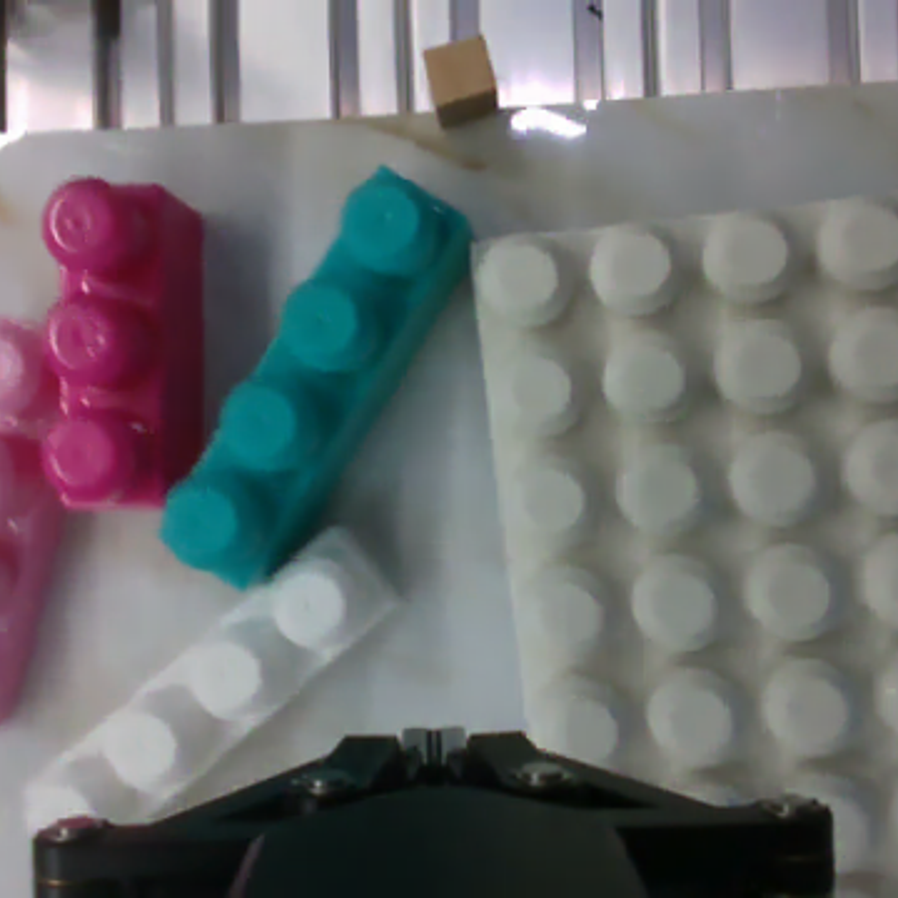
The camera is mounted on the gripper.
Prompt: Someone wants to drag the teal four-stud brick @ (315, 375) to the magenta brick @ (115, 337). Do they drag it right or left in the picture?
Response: left

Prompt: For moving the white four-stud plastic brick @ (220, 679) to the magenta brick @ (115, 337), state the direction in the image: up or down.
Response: up

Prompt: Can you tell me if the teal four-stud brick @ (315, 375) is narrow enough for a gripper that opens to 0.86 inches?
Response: No

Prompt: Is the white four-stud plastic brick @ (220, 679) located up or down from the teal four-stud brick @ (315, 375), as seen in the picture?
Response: down

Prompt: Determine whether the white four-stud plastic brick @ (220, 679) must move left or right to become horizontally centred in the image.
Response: right

